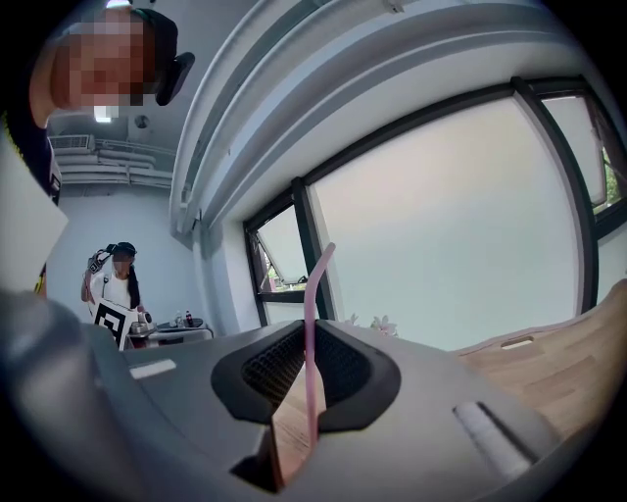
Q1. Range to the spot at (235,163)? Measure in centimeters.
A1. 102.2 cm

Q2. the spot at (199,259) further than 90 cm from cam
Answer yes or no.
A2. yes

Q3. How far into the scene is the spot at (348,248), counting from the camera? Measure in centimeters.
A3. 94.3 cm

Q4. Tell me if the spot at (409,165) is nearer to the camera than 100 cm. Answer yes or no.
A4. yes

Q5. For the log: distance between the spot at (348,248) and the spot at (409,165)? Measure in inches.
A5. 24.2 in

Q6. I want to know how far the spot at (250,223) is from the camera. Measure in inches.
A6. 62.5 in

